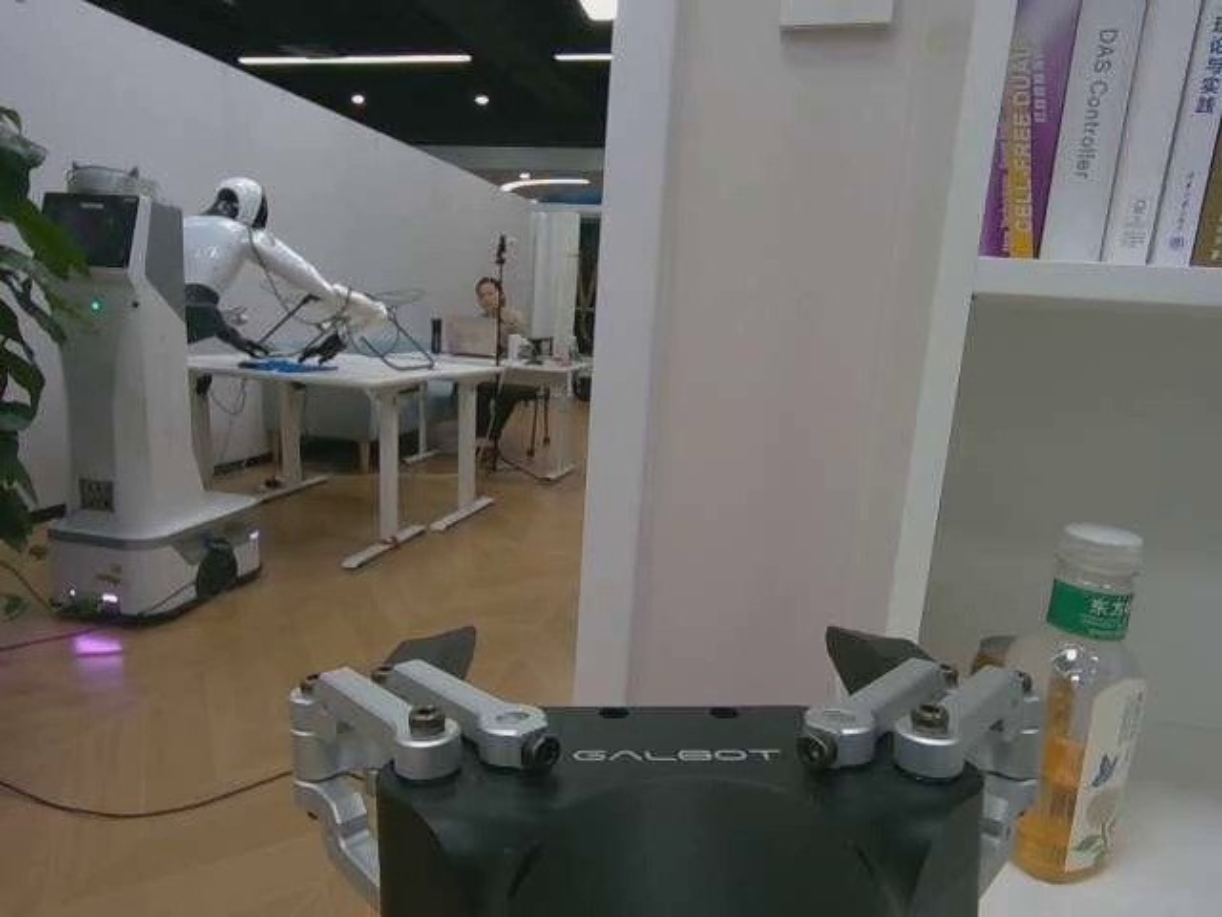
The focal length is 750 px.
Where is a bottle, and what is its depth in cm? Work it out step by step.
Pixel: (1079, 663)
Edge pixels: (1073, 526), (1078, 879)
Size in the image = √((1078 − 1073)² + (879 − 526)²) = 353 px
Actual size ≈ 20.4 cm
Depth = focal length × actual size ÷ size in the image = 750 × 20.4 ÷ 353 = 43.3 cm
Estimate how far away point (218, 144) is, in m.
3.872
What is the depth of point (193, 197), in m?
3.748
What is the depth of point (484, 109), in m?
5.860
